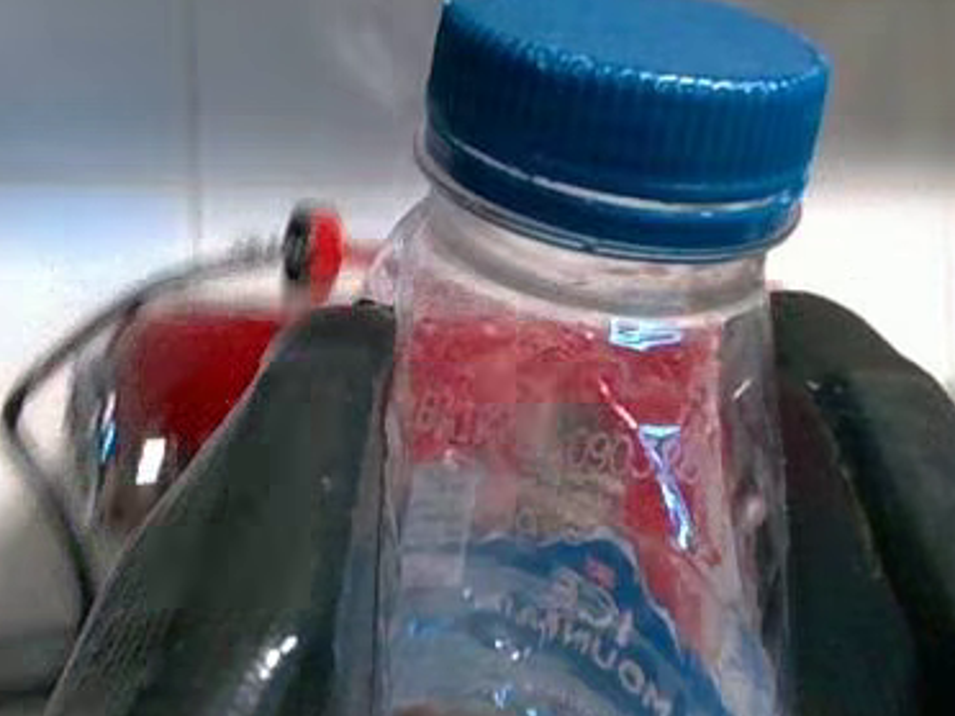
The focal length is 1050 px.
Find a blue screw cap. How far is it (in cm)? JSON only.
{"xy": [622, 114], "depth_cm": 6.6}
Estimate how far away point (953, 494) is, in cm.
6.5
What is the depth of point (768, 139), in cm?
6.9
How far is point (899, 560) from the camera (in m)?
0.063
